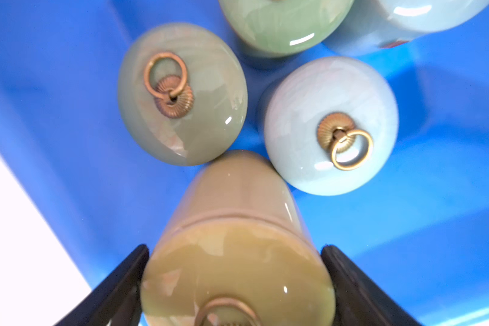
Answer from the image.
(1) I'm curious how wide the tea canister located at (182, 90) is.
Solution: 0.077 m
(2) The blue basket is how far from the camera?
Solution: 0.119 m
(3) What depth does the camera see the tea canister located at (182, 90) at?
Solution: 0.107 m
